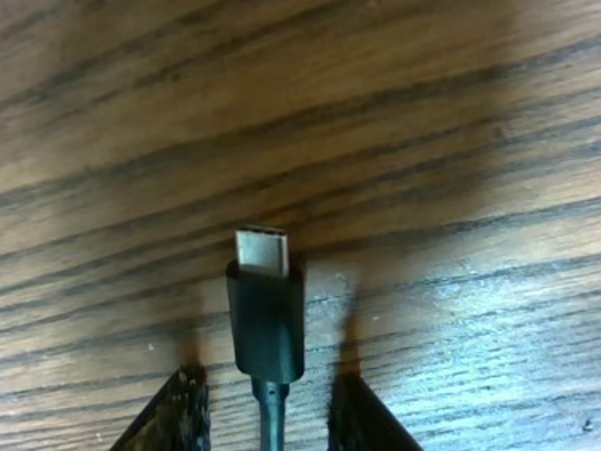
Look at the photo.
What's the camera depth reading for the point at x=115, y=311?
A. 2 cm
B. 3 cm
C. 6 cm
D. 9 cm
D

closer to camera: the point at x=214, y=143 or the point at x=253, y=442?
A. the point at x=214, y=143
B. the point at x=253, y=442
A

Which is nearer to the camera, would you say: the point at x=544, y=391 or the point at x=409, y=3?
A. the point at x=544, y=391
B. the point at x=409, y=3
B

